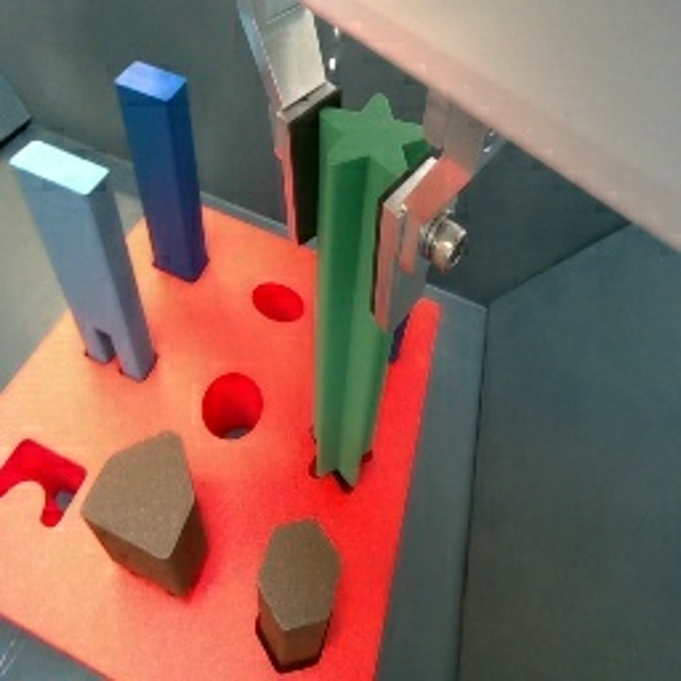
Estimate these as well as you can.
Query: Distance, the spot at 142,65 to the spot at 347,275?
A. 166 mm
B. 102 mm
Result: A
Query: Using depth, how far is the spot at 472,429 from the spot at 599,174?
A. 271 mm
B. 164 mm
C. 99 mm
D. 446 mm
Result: A
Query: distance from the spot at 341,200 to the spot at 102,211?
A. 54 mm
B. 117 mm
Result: B
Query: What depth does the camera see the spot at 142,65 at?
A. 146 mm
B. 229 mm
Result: B
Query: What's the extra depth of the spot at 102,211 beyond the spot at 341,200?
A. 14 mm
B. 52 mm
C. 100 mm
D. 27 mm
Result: B
